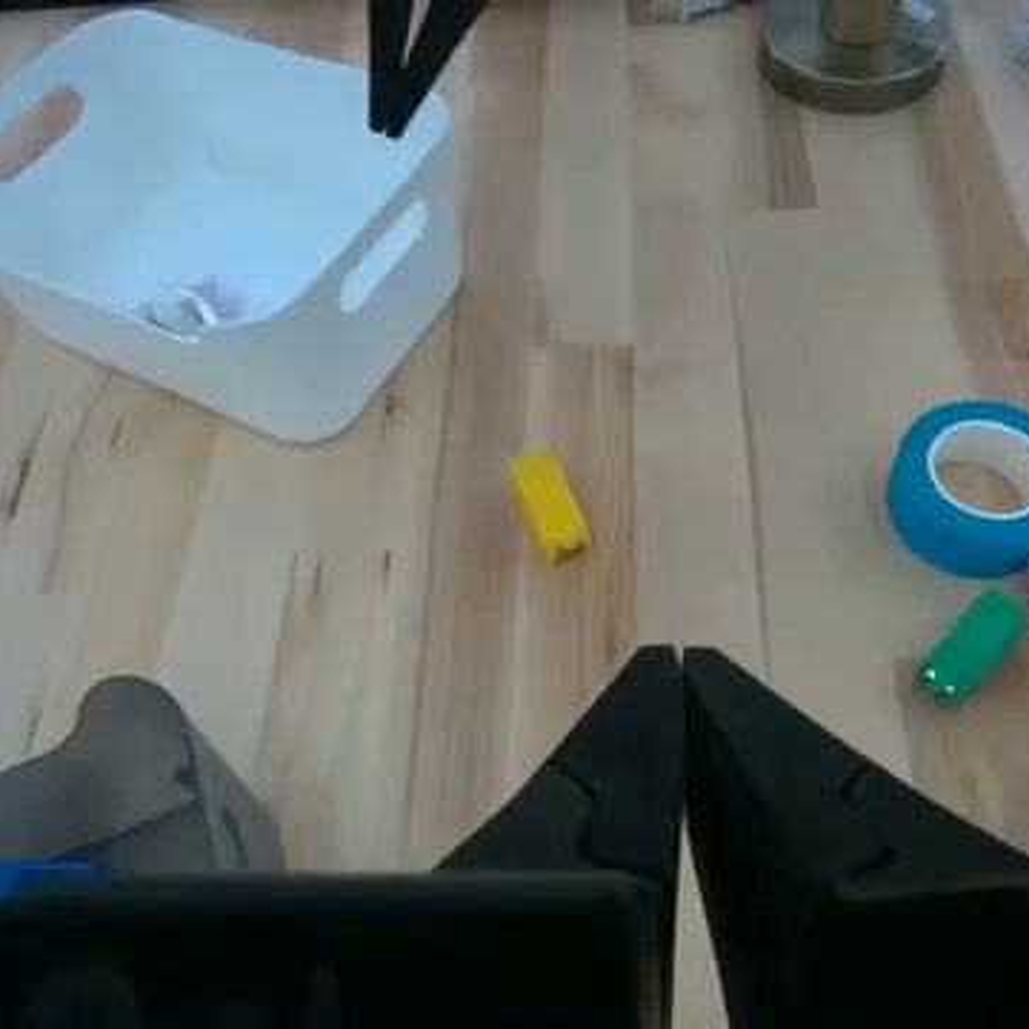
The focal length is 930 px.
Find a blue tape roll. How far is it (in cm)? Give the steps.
Position in the image: (987, 433)
Endpoints: (956, 571), (1011, 406)
Size in pixels = sqrt((1011 - 956)^2 + (571 - 406)^2) = 174 px
Physical size: about 6.5 cm
Depth = focal length * physical size / size in pixels = 930 * 6.5 / 174 = 34.7 cm
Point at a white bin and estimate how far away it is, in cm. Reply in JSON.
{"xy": [221, 187], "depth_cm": 46.3}
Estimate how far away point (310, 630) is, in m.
0.338
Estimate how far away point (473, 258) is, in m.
0.432
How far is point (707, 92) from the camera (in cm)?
48.4
